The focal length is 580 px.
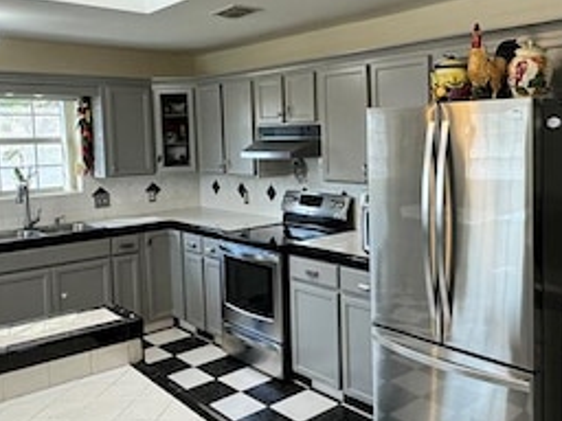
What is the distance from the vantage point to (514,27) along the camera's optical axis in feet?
8.10

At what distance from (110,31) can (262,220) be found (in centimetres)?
180

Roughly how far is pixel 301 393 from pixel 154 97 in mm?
2951

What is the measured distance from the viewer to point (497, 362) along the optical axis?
7.46 ft

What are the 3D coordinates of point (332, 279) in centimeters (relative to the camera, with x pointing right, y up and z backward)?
(34, -39, -341)

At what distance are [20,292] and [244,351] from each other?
1.56 m

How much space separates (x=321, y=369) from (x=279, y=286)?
0.58 metres

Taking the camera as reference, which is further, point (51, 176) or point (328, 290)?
point (51, 176)

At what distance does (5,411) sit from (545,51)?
7.49 ft

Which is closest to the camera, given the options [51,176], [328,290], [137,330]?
[137,330]

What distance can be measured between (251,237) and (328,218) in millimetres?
541

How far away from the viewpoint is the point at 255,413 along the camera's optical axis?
3.48m

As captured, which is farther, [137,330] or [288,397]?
[288,397]

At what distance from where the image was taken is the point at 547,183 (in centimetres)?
210

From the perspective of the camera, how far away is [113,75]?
5230 mm

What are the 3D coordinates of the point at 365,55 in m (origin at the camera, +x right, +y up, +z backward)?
(0.54, 0.95, -3.43)

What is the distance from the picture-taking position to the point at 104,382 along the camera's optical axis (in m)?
1.87

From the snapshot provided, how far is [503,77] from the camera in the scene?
2409 mm

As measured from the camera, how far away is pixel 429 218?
2.44 metres

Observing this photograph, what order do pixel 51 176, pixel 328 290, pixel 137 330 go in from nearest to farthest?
pixel 137 330 → pixel 328 290 → pixel 51 176

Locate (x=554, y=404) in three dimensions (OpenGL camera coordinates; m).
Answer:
(1.12, -0.79, -2.25)

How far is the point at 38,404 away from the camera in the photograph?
177 cm
